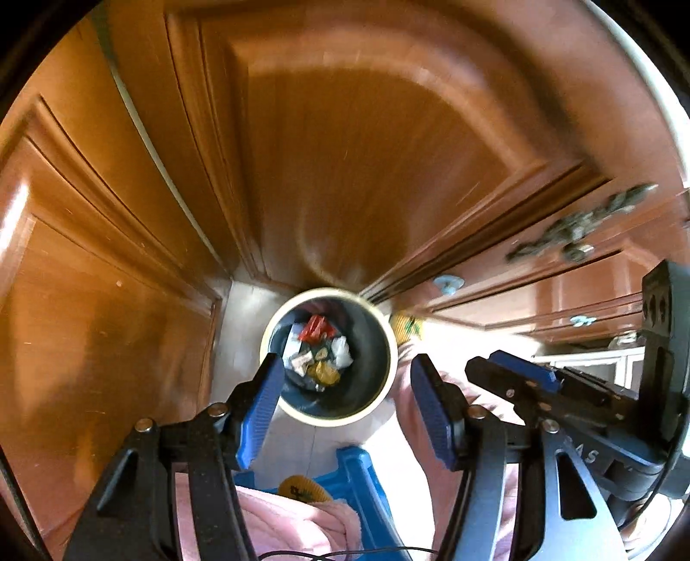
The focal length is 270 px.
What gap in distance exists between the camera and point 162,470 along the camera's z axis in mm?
49

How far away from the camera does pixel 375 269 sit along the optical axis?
35.0 centimetres

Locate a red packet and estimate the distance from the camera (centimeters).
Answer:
(317, 325), 62.1 centimeters

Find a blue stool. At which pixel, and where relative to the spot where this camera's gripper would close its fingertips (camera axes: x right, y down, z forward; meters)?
(357, 474), offset (0.032, 0.377, 0.369)

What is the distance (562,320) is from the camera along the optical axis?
445mm

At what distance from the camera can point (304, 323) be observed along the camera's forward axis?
639 millimetres

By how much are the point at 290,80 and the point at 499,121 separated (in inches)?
4.26

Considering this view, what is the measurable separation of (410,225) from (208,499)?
0.229m

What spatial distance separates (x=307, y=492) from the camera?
0.403 metres

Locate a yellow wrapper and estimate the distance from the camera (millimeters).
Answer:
[326, 373], 597 millimeters

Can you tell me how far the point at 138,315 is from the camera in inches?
8.34

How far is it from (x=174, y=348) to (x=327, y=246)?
10.29 inches

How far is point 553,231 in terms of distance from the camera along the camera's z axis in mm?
152

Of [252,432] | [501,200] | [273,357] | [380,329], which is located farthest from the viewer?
[380,329]

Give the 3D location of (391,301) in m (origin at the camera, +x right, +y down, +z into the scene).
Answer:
(0.085, 0.015, 0.468)

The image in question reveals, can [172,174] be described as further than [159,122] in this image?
Yes

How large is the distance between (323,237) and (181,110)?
0.653 ft

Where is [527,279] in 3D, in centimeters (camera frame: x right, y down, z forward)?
(26.2, -1.8, 31.2)

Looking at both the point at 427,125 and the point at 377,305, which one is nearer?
the point at 427,125

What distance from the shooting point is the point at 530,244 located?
18.0 cm
